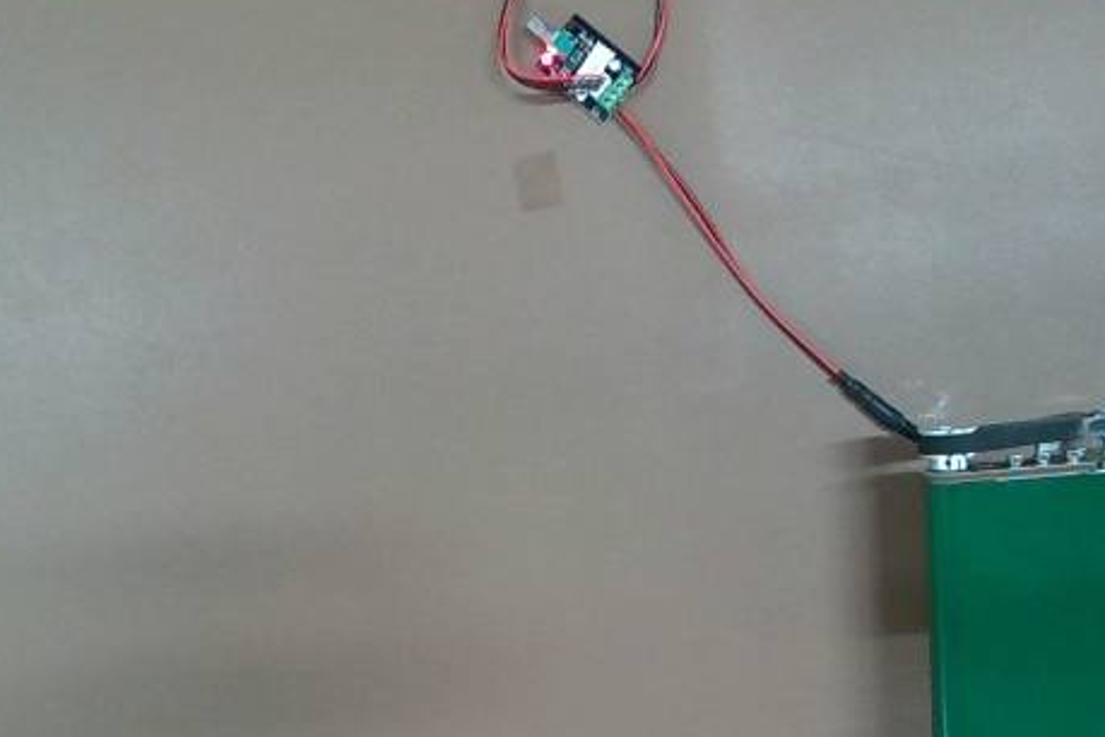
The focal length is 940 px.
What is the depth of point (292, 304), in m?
0.535
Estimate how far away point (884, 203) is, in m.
0.514
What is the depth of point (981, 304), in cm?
51.8
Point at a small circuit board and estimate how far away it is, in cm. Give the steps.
Position in the image: (595, 68)
Edges: (531, 20), (623, 97)
Size in pixels = sqrt((623 - 531)^2 + (97 - 20)^2) = 120 px
Real size ≈ 6.6 cm
Depth = focal length * real size / size in pixels = 940 * 6.6 / 120 = 51.7 cm
